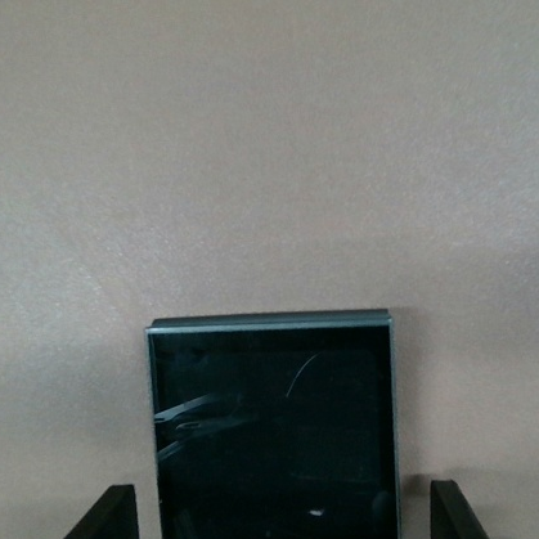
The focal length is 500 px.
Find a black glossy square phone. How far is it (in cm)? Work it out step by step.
Position in the image: (275, 404)
Edges: (157, 463), (394, 453)
Apparent span = sqrt((394 - 157)^2 + (463 - 453)^2) = 237 px
Actual span ≈ 6.8 cm
Distance from the camera = focal length * actual span / apparent span = 500 * 6.8 / 237 = 14.3 cm
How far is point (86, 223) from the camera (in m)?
0.158
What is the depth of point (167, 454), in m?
0.144
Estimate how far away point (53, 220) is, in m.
0.159
